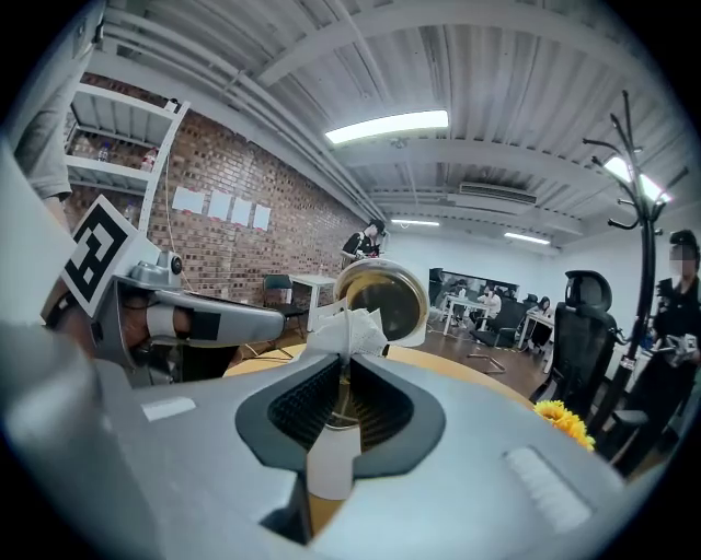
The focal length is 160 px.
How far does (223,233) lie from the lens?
154.4 centimetres

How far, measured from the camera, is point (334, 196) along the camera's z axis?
10.094 feet

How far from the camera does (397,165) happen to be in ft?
8.45

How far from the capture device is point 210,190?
4.275 ft

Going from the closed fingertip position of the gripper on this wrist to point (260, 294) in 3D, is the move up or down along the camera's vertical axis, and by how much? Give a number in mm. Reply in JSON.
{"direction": "down", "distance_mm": 235}

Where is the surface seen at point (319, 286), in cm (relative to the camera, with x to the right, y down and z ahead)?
(-39.4, 17.1, 228.5)

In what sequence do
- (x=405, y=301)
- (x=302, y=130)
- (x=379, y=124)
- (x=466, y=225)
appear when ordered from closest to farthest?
(x=405, y=301) < (x=379, y=124) < (x=302, y=130) < (x=466, y=225)

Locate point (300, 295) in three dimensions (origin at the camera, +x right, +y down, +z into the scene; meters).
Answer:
(-0.793, 0.375, 2.737)

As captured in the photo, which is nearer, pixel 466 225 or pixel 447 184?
pixel 447 184

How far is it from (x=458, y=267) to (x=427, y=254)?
964 millimetres

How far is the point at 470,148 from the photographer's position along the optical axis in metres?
1.49

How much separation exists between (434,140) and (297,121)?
172.8cm

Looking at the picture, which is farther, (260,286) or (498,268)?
(498,268)

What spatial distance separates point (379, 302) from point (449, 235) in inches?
200.29

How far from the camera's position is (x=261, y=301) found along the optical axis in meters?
2.13

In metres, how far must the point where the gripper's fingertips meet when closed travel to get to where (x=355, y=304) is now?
0.12

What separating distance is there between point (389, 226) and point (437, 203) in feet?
6.60

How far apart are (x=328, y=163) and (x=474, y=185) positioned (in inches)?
94.67

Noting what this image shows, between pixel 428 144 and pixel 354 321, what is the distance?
2579mm

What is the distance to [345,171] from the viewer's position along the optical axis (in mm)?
2445

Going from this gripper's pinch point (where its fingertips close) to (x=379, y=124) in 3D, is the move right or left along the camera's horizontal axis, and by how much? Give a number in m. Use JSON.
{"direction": "right", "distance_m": 0.288}

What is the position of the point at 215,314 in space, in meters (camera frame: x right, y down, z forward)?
(-0.099, 0.030, 0.103)

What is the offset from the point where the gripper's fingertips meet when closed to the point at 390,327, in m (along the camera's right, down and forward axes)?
(0.062, 0.017, 0.099)

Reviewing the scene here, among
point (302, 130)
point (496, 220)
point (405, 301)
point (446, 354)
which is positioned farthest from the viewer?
point (496, 220)

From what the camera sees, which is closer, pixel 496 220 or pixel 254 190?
pixel 254 190

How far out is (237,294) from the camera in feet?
5.92

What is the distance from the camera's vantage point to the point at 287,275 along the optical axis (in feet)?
8.17
